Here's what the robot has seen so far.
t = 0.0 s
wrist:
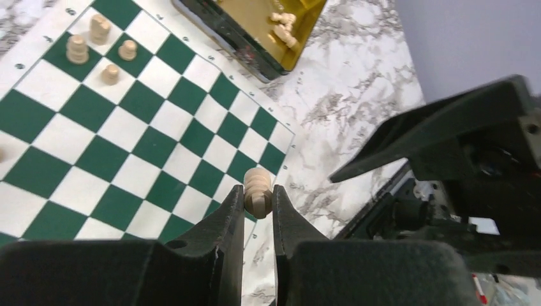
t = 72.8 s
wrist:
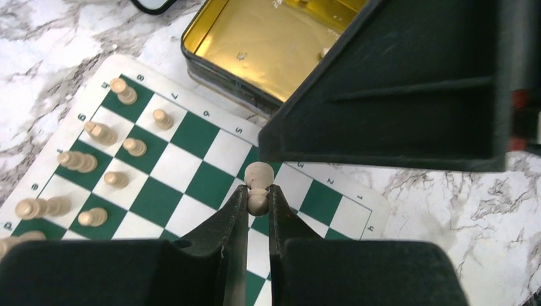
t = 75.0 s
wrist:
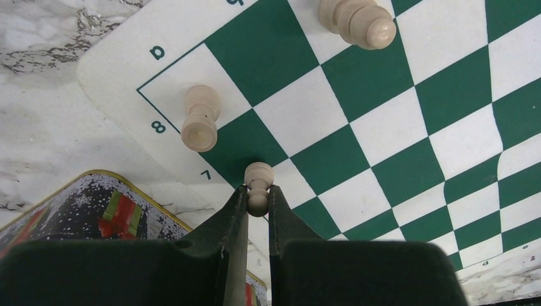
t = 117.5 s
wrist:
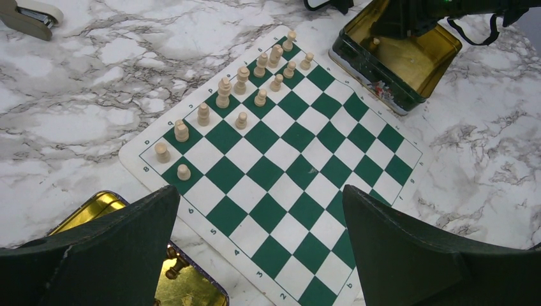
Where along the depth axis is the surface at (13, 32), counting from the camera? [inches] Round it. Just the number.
14
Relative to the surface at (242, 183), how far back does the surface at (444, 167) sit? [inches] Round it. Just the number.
3
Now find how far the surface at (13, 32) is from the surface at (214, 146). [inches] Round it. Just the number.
12
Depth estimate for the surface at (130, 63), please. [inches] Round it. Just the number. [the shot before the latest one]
4
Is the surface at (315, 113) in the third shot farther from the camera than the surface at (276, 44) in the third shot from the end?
nope
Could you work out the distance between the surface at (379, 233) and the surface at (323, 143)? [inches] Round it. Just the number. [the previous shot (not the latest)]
4
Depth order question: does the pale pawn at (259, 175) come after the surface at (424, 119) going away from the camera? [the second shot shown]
yep
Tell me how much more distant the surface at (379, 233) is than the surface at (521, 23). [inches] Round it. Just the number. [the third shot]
3
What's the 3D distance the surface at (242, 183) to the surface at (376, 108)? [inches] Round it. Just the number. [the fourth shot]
10
